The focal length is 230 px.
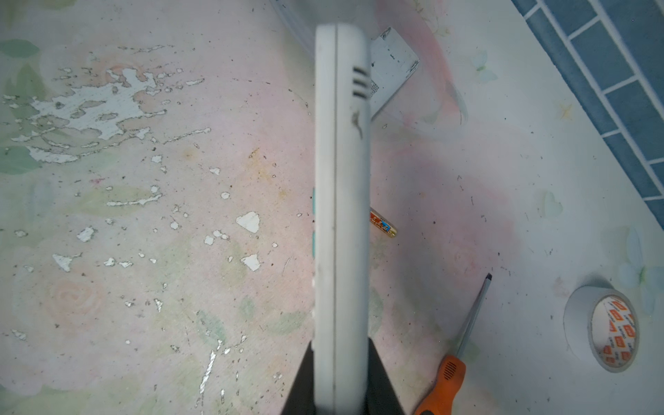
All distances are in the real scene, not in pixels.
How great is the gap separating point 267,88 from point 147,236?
171 mm

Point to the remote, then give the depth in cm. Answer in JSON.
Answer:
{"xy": [341, 180], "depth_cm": 5.9}

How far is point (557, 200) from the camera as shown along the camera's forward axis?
1.053 feet

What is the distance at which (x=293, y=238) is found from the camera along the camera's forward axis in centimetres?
23.1

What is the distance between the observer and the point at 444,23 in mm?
303

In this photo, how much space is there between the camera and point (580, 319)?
28.7cm

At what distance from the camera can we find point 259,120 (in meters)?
0.233

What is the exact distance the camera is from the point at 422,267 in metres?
0.262

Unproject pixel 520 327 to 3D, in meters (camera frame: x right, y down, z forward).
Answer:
(0.223, 0.125, 0.286)

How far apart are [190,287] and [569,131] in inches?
20.29

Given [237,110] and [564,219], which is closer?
[237,110]

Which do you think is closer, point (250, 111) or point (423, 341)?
point (250, 111)

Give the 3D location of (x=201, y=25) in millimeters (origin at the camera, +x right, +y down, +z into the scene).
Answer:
(-133, -175, 227)

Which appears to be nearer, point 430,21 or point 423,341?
point 423,341

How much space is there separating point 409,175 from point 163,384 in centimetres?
29.7

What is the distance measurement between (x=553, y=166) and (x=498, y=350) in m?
0.245

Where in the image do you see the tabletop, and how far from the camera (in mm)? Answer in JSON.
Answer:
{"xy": [143, 287], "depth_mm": 198}

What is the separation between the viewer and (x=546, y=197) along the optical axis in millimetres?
317

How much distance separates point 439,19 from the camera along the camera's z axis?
0.302 metres
